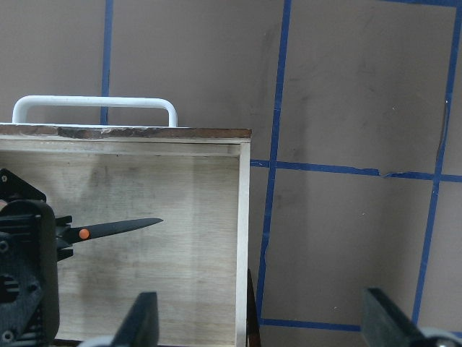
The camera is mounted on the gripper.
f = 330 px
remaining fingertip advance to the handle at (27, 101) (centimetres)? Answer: 19.0 centimetres.
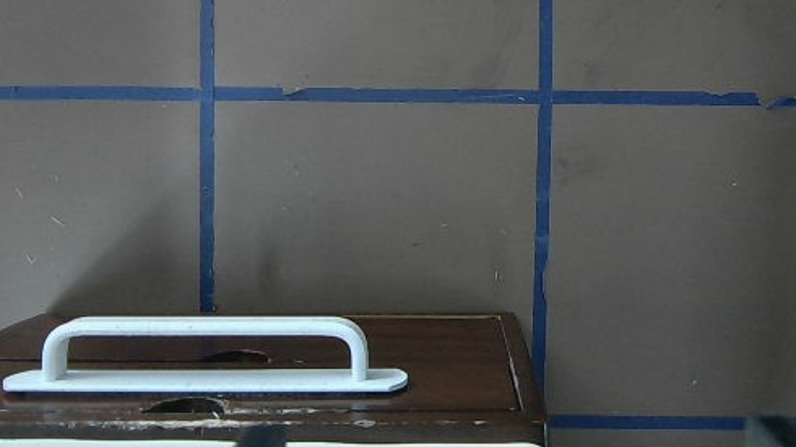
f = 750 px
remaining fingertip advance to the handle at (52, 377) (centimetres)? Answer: 21.8 centimetres.
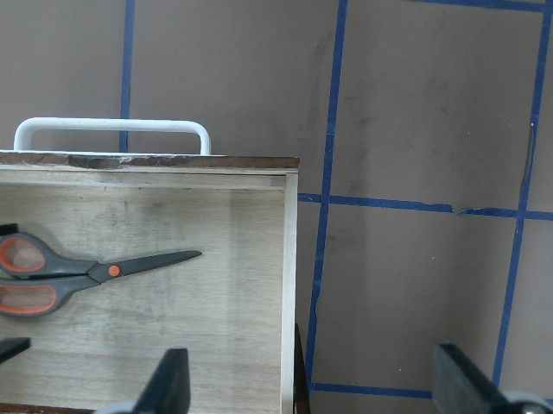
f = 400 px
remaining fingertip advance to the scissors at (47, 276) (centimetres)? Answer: 20.0 centimetres.
